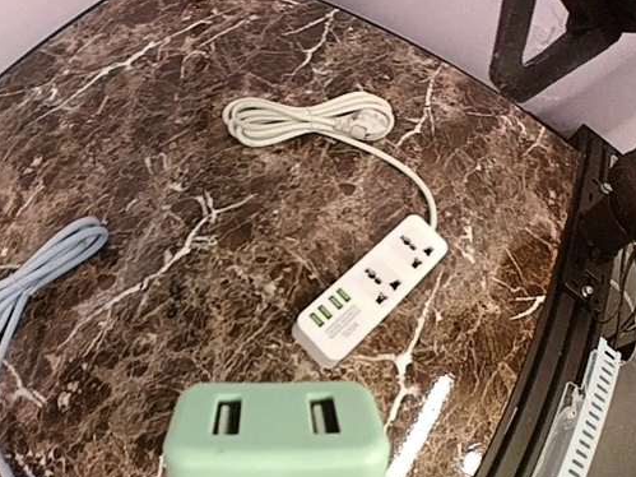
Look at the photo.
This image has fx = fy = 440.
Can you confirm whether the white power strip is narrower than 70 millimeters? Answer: yes
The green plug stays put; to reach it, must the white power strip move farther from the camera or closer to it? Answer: closer
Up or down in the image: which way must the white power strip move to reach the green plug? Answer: down
